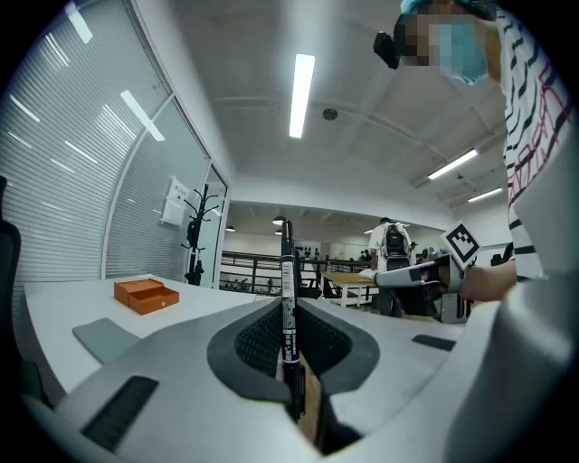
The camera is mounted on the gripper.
**Question:** distance camera the point at x=213, y=237
Answer in a sentence.
**Answer:** The depth is 2.4 meters.

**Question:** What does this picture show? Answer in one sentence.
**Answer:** A wide-angle view from a gripper holding an upright black pen above a white table with an open orange box on it, in a bright office-like room with people in it.

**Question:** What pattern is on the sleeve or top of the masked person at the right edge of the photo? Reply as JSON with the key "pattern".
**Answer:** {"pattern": "stripes"}

**Question:** Answer this for the image: the black pen at x=289, y=297 closer to the camera than the point at x=185, y=154? Write 1 for yes and 0 for no.
**Answer:** 1

